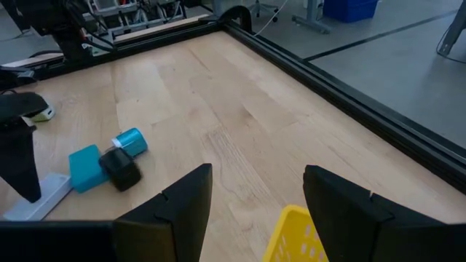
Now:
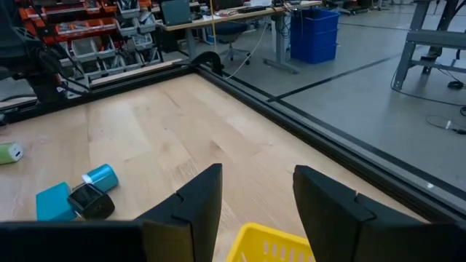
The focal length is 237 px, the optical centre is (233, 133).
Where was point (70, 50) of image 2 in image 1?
[92, 3]
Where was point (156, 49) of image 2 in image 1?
[178, 3]
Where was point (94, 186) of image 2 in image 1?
[123, 151]
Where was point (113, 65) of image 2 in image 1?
[135, 21]
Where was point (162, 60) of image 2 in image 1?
[184, 16]
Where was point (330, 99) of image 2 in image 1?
[363, 63]
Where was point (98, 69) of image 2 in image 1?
[121, 24]
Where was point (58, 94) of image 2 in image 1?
[83, 51]
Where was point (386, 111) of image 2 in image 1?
[427, 79]
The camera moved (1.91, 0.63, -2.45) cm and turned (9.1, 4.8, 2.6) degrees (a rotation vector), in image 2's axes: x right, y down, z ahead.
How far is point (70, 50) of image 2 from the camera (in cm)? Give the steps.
In image 1: (92, 3)
Lens distortion: small
Without the rotation = (92, 3) rotated by (-9.1, -4.8, -2.6) degrees = (70, 50)
Parallax in x = 70 - 70 = 0 px, too small to triangulate
Depth ≈ 188.8 cm
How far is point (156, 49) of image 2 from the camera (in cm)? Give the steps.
In image 1: (178, 3)
Lens distortion: small
Without the rotation = (178, 3) rotated by (-9.1, -4.8, -2.6) degrees = (156, 49)
Parallax in x = 156 - 156 = 0 px, too small to triangulate
Depth ≈ 218.0 cm
